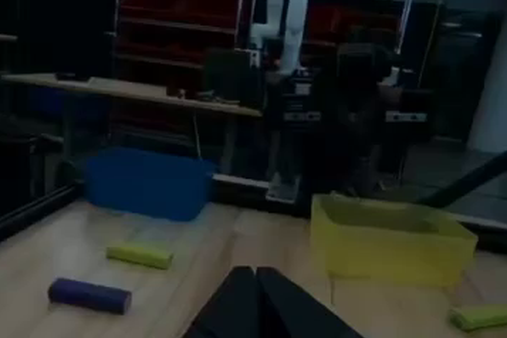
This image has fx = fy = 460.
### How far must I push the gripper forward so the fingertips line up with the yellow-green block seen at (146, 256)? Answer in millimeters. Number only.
388

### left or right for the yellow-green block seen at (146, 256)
left

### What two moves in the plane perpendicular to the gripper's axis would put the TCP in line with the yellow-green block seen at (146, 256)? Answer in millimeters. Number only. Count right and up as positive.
-90, -176

